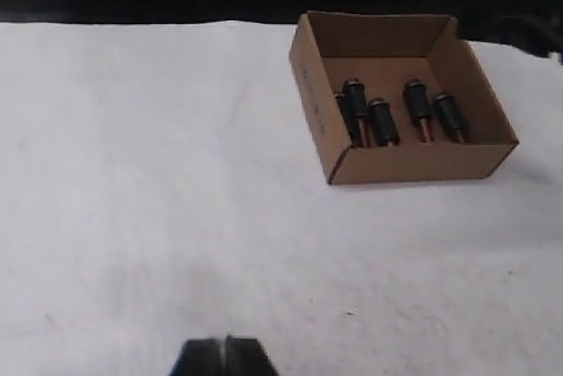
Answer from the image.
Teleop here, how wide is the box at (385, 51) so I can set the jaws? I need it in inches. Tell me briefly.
Probably around 6.3 inches.
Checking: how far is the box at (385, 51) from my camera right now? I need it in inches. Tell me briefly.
23.9 inches from the camera.
